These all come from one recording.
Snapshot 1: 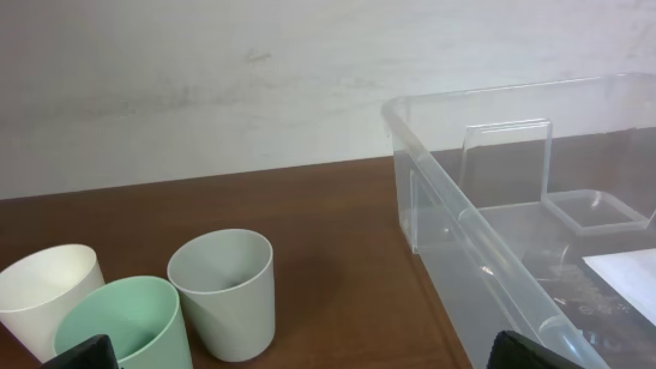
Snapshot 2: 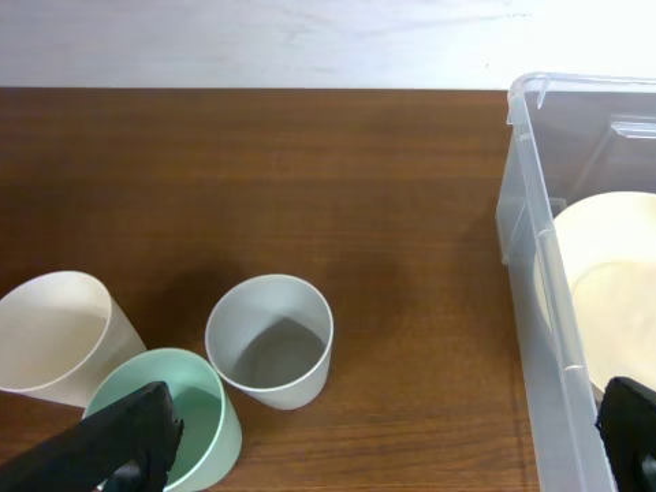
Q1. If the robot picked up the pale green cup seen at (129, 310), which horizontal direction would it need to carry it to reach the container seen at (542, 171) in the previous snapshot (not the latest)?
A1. right

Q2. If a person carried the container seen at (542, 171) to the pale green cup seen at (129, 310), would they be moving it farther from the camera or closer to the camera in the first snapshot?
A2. closer

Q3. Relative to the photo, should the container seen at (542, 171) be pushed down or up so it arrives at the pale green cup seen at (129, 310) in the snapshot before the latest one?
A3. down

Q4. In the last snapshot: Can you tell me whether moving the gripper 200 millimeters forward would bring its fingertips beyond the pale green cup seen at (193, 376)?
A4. yes

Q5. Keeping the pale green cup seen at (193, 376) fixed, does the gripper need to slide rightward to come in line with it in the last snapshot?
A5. no

